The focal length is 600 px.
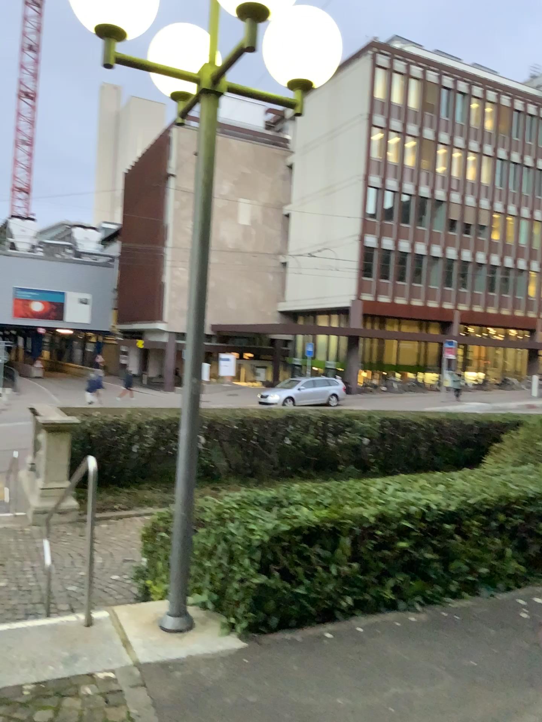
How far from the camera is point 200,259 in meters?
3.51

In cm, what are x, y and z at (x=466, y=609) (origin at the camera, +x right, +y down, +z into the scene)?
(134, 176, 412)

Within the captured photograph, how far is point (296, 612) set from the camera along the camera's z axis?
363 centimetres

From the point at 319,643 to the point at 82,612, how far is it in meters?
1.44

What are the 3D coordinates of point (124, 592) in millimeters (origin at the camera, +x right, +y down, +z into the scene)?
(-964, 1583, 3973)

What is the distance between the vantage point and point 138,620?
3.58 m

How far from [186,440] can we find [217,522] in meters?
1.02

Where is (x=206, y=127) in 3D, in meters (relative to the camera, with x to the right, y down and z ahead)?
(-0.38, -1.34, 3.56)

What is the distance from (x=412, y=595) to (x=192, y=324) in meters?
2.39

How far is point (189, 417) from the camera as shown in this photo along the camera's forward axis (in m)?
3.50

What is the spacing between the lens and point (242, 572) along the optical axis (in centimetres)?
371

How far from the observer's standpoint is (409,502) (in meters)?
4.34

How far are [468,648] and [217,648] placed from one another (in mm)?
1506

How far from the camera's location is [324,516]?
13.0 feet

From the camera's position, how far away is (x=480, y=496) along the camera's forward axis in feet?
14.9

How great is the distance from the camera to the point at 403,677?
3199 millimetres
